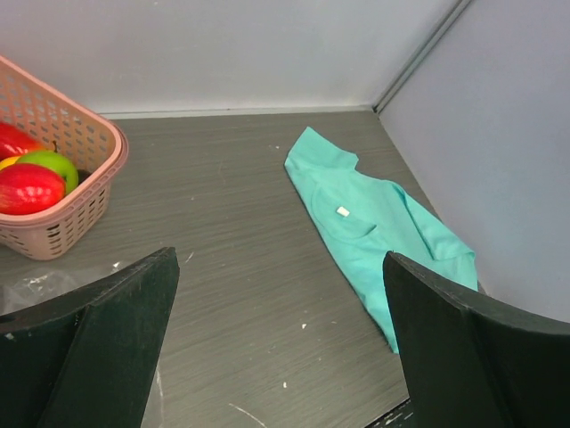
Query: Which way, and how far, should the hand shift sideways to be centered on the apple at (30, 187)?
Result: left by 29.9cm
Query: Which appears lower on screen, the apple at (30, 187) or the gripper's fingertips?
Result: the gripper's fingertips
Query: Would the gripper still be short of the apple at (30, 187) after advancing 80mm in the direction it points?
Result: yes
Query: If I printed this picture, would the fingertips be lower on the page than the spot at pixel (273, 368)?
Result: no
